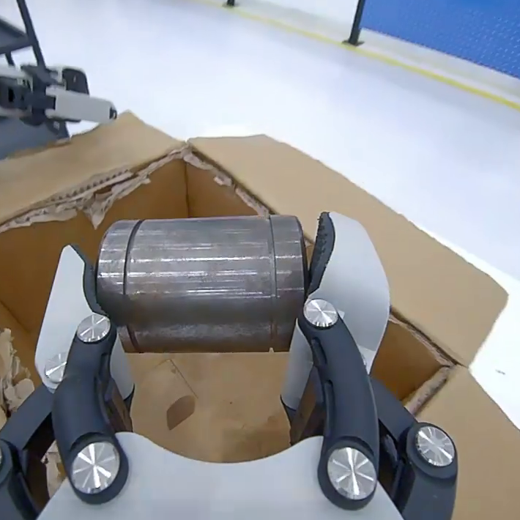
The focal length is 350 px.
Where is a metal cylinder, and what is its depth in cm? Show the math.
Location: (196, 283)
Endpoints: (200, 218), (203, 352)
Apparent size = sqrt((203 - 200)**2 + (352 - 218)**2) = 134 px
Actual size ~ 4.4 cm
Distance = focal length * actual size / apparent size = 350 * 4.4 / 134 = 11.5 cm
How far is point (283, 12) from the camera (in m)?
3.202
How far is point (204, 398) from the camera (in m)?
0.348
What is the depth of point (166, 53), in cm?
261.7
